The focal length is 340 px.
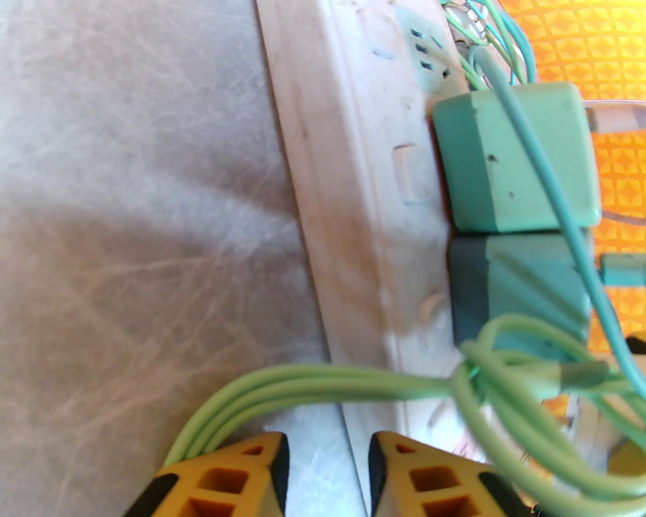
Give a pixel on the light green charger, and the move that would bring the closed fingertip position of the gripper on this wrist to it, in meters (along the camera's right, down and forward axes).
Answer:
(515, 156), offset (0.059, -0.077, -0.015)

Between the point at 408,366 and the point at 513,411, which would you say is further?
the point at 408,366

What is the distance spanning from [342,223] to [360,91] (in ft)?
0.11

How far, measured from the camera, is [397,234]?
0.09m

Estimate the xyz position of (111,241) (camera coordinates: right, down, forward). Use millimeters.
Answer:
(-45, -6, 62)

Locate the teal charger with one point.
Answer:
[520,298]

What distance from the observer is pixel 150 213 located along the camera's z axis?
6.8cm

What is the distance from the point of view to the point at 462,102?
3.27 inches

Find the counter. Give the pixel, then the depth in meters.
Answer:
[126, 202], 0.064 meters

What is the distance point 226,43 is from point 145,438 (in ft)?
0.35

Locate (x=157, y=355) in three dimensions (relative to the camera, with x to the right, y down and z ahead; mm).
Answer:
(-38, 20, 70)

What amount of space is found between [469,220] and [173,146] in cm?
8.5

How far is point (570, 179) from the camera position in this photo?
0.224 ft

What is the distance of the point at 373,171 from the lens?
78mm

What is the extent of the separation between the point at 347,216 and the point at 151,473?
0.09 meters

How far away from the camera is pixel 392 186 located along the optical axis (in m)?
0.08

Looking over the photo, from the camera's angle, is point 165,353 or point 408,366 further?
point 408,366

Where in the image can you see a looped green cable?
(313, 378)

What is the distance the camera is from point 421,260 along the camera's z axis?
92mm

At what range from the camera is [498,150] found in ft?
0.26
